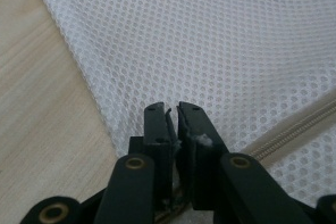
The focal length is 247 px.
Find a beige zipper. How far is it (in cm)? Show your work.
Position in the image: (320, 117)
Opposite edges: (316, 101), (330, 124)
Apparent size = sqrt((330 - 316)**2 + (124 - 101)**2) = 27 px
Physical size ~ 1.0 cm
Distance = focal length * physical size / apparent size = 247 * 1.0 / 27 = 9.1 cm
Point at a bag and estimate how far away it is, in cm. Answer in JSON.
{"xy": [252, 42], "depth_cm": 13.3}
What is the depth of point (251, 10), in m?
0.146
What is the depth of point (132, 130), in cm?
9.7
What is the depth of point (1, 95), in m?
0.119
